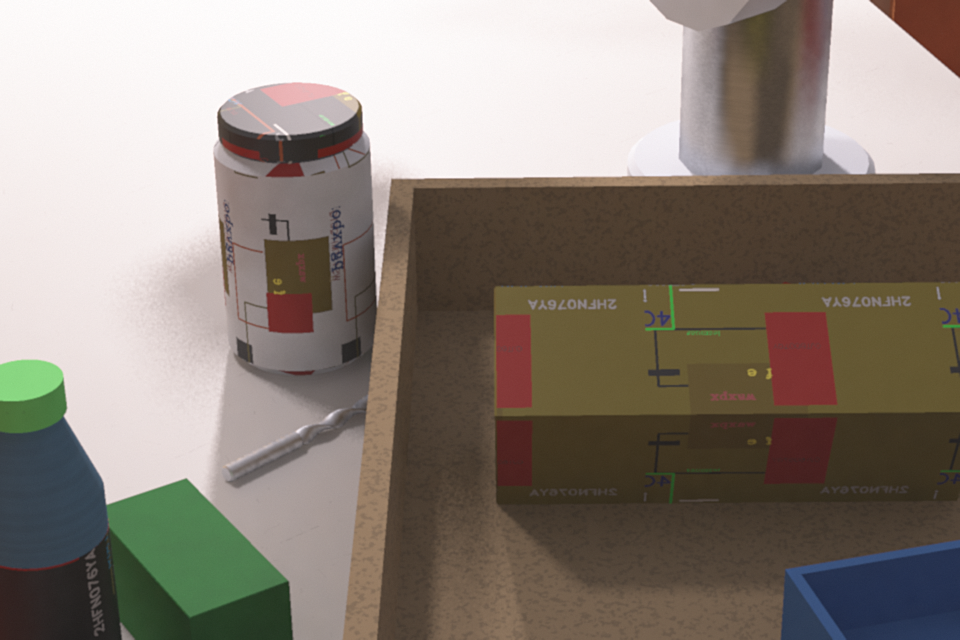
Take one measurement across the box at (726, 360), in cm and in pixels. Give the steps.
Real span ≈ 9.9 cm
Edges: (726, 284), (728, 502)
Apparent span = √((728 − 726)² + (502 − 284)²) = 218 px
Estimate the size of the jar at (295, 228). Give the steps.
Real span ≈ 14.7 cm
Edges: (289, 82), (301, 374)
Apparent span = √((301 − 289)² + (374 − 82)²) = 292 px
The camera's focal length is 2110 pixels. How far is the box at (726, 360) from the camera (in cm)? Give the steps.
Distance from the camera = focal length × real span ÷ apparent span = 2110 × 9.9 ÷ 218 = 95.8 cm
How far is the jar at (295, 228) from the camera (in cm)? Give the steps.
Distance from the camera = focal length × real span ÷ apparent span = 2110 × 14.7 ÷ 292 = 106.2 cm
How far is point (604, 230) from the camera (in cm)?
110.1
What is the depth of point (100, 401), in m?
1.05
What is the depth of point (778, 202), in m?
1.09
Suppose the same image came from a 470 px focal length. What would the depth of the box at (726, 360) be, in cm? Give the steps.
Distance from the camera = focal length × real span ÷ apparent span = 470 × 9.9 ÷ 218 = 21.3 cm
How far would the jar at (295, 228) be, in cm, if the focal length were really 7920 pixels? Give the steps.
Distance from the camera = focal length × real span ÷ apparent span = 7920 × 14.7 ÷ 292 = 398.7 cm
